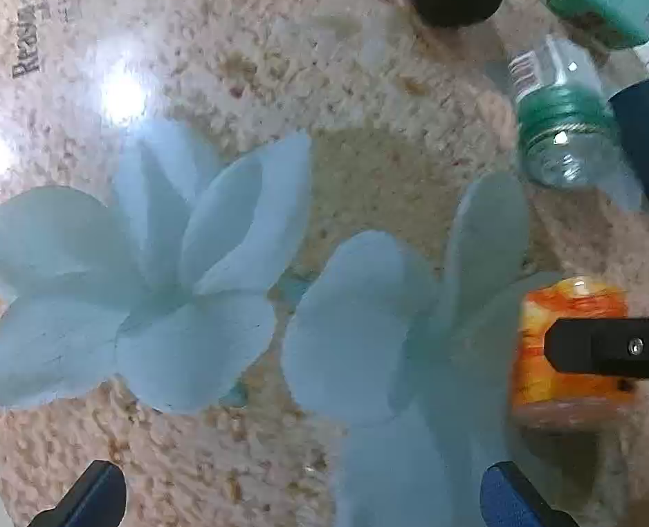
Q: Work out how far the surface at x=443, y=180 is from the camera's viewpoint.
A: Maybe 0.222 meters.
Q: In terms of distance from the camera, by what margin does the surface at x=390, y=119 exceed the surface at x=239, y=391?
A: That's about 0.057 meters.
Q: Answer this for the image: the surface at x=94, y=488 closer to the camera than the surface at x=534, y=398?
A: yes
